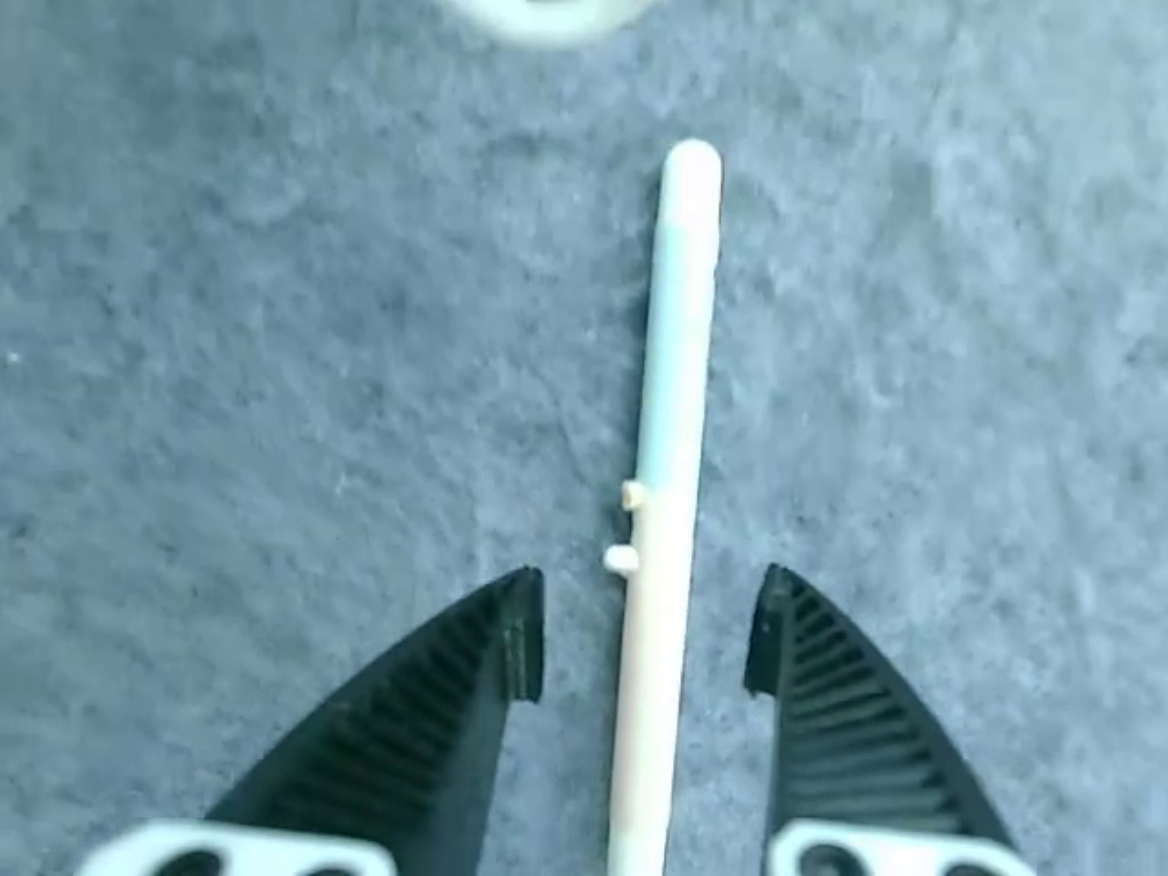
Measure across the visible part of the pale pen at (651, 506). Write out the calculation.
Physical span ~ 1.4 cm
Opposite edges: (623, 504), (696, 511)
Span in pixels = sqrt((696 - 623)**2 + (511 - 504)**2) = 73 px
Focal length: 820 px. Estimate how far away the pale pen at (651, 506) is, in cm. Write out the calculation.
Distance from the camera = focal length * physical span / span in pixels = 820 * 1.4 / 73 = 15.7 cm
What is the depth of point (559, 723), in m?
0.167
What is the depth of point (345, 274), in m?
0.158
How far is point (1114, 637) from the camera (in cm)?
16.8
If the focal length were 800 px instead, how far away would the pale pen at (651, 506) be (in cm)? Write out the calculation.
Distance from the camera = focal length * physical span / span in pixels = 800 * 1.4 / 73 = 15.3 cm
